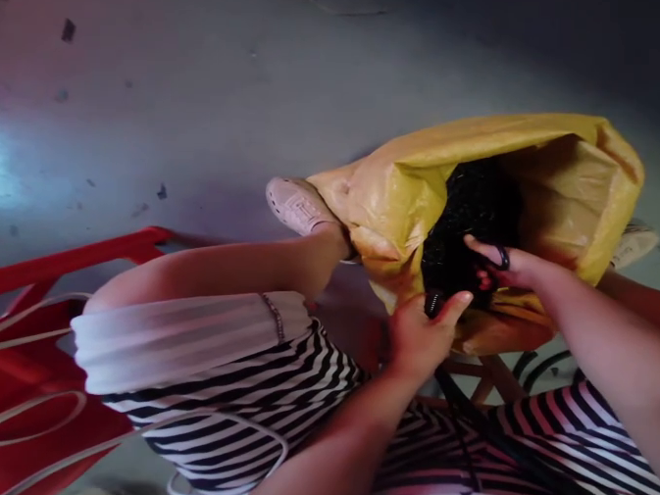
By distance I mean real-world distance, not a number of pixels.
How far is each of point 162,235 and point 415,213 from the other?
557mm

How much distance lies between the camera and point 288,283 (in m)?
0.324

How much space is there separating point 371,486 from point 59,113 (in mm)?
941

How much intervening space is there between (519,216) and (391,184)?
302 millimetres

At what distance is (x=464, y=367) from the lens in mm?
601

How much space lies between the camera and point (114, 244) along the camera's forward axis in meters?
0.636

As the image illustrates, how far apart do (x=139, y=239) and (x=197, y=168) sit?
0.702 ft

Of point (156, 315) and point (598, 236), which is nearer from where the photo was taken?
point (156, 315)

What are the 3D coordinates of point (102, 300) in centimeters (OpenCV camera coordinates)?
(-14.0, 4.6, 22.7)

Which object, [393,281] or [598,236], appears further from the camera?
[393,281]

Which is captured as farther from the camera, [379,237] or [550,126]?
[379,237]

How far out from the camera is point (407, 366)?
271 mm

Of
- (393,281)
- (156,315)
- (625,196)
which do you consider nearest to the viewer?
(156,315)

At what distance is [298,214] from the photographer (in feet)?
2.097

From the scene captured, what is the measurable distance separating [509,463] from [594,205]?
40.7cm

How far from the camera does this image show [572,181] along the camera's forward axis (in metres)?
0.379

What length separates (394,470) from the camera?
0.254 m

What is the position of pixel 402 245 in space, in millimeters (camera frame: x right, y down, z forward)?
(104, -4, 428)

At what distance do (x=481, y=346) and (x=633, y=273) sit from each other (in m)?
0.479

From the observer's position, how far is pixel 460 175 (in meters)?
0.554

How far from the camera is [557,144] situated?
0.427 meters

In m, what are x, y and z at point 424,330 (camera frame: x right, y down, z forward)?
(0.096, 0.110, 0.292)

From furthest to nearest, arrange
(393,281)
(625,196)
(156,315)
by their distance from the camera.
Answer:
1. (393,281)
2. (625,196)
3. (156,315)
